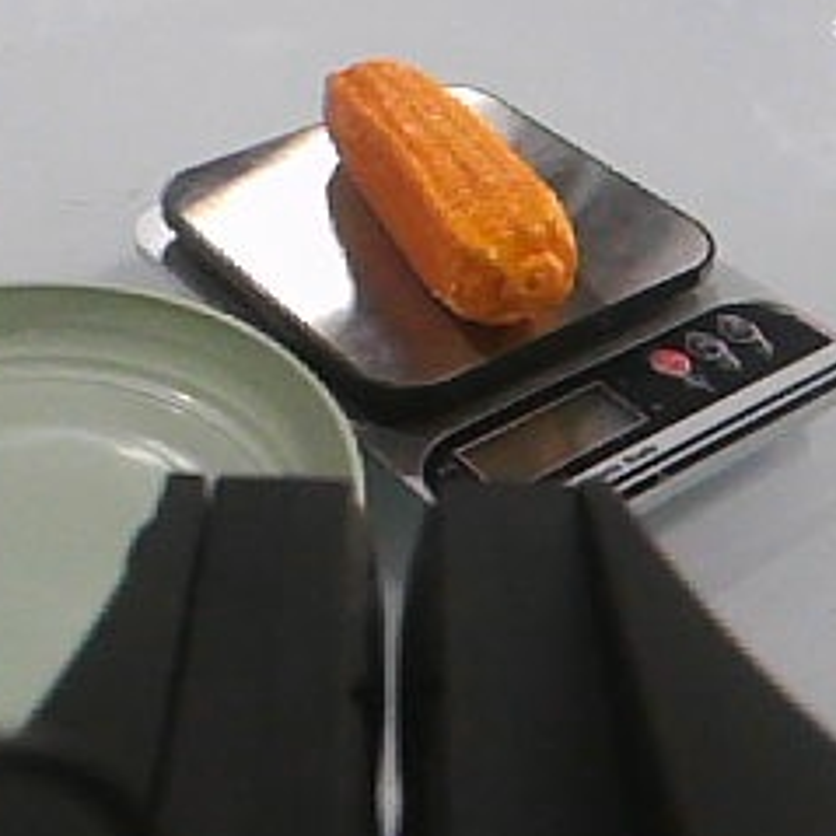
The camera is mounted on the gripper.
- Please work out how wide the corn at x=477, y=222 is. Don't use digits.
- forty-four millimetres
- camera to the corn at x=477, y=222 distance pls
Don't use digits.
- four hundred eighty-one millimetres
